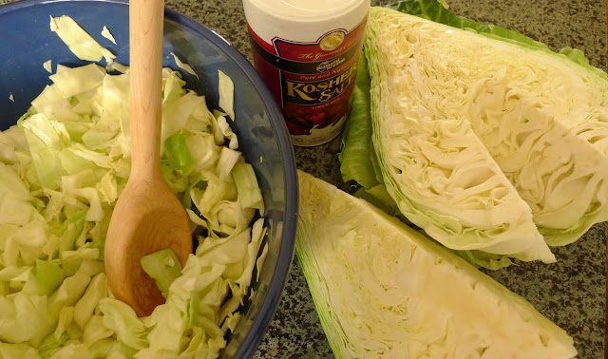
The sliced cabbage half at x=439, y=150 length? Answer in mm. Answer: 175 millimeters.
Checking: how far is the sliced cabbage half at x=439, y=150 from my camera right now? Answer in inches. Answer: 16.2 inches.
